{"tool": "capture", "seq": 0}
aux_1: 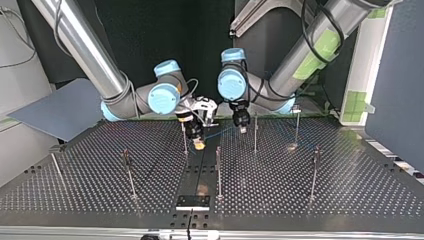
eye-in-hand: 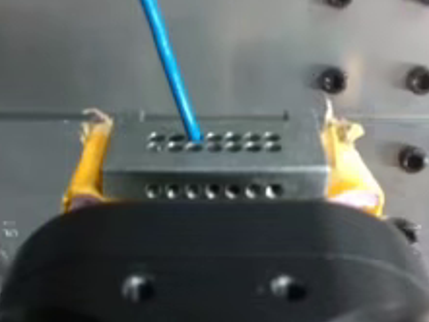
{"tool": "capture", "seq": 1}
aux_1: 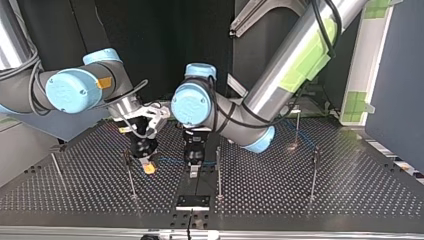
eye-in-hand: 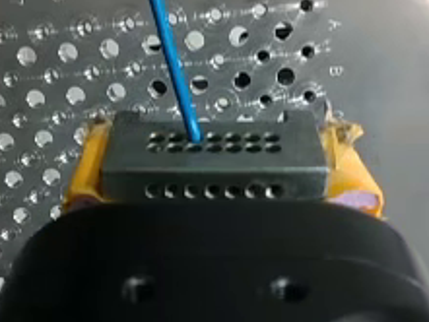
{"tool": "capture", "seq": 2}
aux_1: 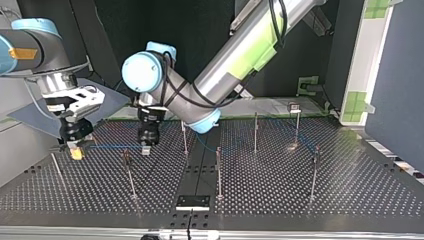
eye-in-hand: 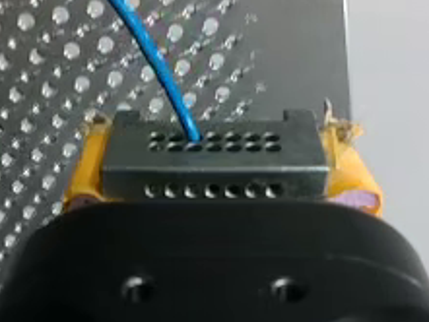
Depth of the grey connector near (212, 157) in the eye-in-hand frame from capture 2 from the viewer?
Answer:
12.3 centimeters
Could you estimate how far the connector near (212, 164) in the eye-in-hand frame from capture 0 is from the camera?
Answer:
11.9 centimeters
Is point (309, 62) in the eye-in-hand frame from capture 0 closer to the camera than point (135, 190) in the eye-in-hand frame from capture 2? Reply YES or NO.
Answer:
NO
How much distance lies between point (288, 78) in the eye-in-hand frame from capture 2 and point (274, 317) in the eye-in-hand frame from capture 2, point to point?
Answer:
27.9 centimeters
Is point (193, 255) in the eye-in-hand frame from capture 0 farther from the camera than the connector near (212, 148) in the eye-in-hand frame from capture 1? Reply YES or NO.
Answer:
NO
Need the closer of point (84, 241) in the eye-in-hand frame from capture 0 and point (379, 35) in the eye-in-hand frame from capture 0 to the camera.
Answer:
point (84, 241) in the eye-in-hand frame from capture 0
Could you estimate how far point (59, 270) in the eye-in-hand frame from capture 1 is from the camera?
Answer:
8.0 centimeters
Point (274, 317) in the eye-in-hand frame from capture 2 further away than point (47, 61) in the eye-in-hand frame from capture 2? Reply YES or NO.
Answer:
NO
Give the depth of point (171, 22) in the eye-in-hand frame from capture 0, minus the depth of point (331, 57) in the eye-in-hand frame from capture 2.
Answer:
-10.6 centimeters
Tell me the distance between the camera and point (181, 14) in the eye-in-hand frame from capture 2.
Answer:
32.4 centimeters
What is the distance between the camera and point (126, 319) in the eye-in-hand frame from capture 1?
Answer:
7.1 centimeters
